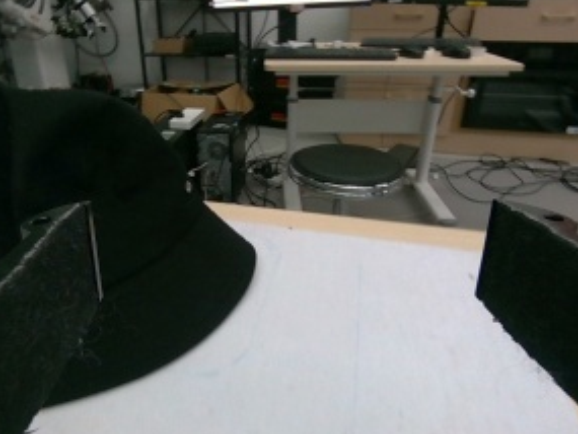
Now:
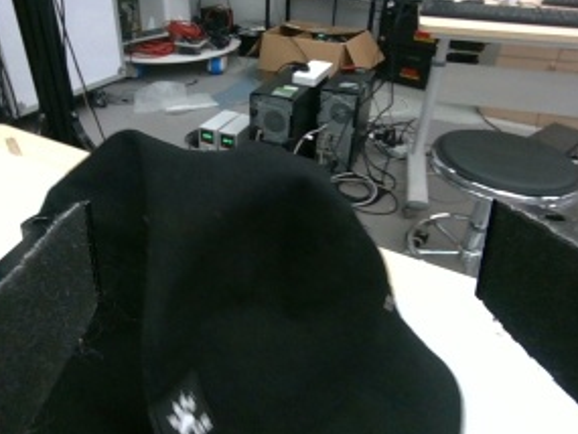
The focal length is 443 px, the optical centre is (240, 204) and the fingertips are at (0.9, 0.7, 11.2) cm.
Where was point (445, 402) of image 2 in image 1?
[238, 252]
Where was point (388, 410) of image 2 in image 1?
[194, 252]
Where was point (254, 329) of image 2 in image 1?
[95, 207]
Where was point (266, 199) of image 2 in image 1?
[89, 118]
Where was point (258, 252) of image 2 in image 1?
[91, 155]
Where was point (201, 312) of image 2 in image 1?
[54, 192]
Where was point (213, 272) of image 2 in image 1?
[60, 165]
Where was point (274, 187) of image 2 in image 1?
[92, 105]
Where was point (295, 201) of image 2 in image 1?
[108, 115]
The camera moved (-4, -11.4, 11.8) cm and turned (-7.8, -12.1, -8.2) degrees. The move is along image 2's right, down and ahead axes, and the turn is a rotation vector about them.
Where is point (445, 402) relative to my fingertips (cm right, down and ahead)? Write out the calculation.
In image 1: (238, 252)
Lens distortion: small
Without the rotation = (238, 252) rotated by (7.8, 12.1, 8.2) degrees = (330, 198)
Disparity in y = 198 − 402 = -204 px
Pixels from centre = 198 − 204 = -6 px
Depth = (focal length × move down − pixels from centre × move ahead) / disparity = (443 × (-11.4) − (-6) × 11.8) / (-204) = (-5050.2 − (-70.8)) / (-204) = -4979.4 / (-204) = 24.4 cm
Right of the camera ≈ 11.4 cm
Down from the camera ≈ 11.1 cm
Offset = (right, down, depth) − fingertips = (11.4, 11.1, 24.4) − (0.9, 0.7, 11.2) = (10.5, 10.4, 13.2) cm
Is that point where the fingertips would close? no
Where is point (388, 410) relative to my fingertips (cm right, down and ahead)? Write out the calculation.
In image 1: (194, 252)
Lens distortion: small
Without the rotation = (194, 252) rotated by (7.8, 12.1, 8.2) degrees = (286, 191)
Disparity in y = 191 − 410 = -219 px
Pixels from centre = 191 − 204 = -13 px
Depth = (focal length × move down − pixels from centre × move ahead) / disparity = (443 × (-11.4) − (-13) × 11.8) / (-219) = (-5050.2 − (-153.4)) / (-219) = -4896.8 / (-219) = 22.4 cm
Right of the camera ≈ 7.5 cm
Down from the camera ≈ 10.6 cm
Offset = (right, down, depth) − fingertips = (7.5, 10.6, 22.4) − (0.9, 0.7, 11.2) = (6.6, 9.9, 11.2) cm
Is that point where the fingertips would close? no
